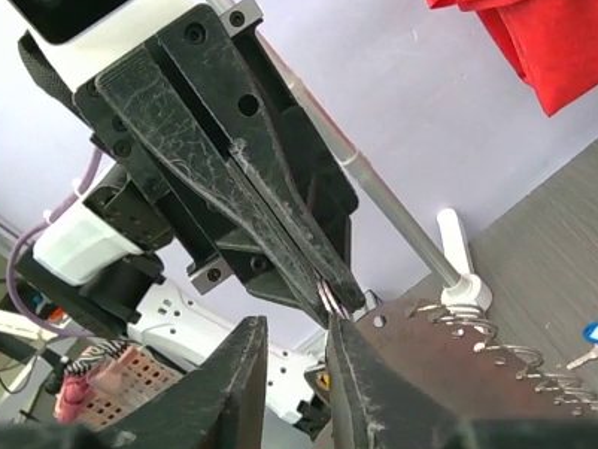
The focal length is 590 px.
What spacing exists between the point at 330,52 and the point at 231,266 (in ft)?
1.901

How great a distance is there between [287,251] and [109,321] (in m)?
0.436

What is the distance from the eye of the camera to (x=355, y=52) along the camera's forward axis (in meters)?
0.765

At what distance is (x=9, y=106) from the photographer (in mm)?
738

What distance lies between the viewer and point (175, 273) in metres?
0.856

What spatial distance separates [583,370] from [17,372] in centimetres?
76.0

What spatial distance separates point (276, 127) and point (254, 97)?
0.027 meters

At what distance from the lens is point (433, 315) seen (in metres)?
0.178

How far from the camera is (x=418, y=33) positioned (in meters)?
0.759

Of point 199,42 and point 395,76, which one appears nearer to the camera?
point 199,42

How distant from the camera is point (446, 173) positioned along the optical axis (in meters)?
0.847

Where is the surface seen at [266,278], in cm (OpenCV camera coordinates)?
(-1.3, 2.2, 23.3)

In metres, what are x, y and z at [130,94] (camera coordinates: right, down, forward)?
(-0.058, -0.045, 0.206)

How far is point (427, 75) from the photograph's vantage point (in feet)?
2.570

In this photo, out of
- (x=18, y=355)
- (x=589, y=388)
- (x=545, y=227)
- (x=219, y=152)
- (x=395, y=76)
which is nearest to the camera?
(x=219, y=152)

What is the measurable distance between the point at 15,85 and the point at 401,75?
1.597 feet

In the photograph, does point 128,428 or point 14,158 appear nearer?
point 128,428

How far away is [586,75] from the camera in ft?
1.992

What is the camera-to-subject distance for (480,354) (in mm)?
170

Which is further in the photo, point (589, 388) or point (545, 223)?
point (545, 223)

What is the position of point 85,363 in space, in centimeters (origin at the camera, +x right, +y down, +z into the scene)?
(-37.1, 24.2, 100.8)

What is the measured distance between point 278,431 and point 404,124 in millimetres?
475

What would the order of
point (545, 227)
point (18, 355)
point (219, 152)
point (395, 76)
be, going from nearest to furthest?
point (219, 152), point (545, 227), point (395, 76), point (18, 355)
